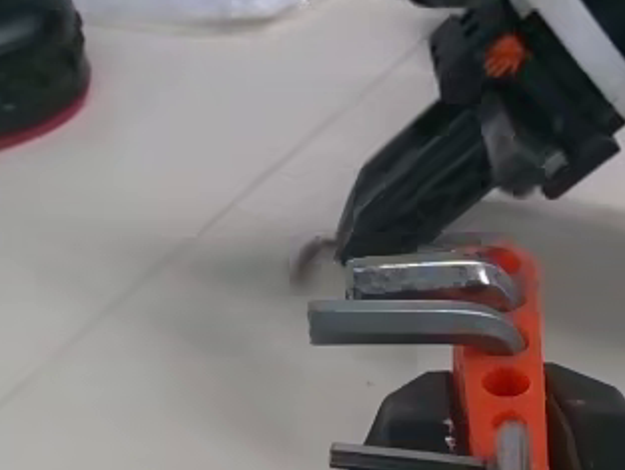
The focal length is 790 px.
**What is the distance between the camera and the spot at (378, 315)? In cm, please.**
7.3 cm.

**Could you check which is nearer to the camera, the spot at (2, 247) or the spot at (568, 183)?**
The spot at (568, 183).

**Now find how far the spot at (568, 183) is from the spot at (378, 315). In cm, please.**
19.2 cm.

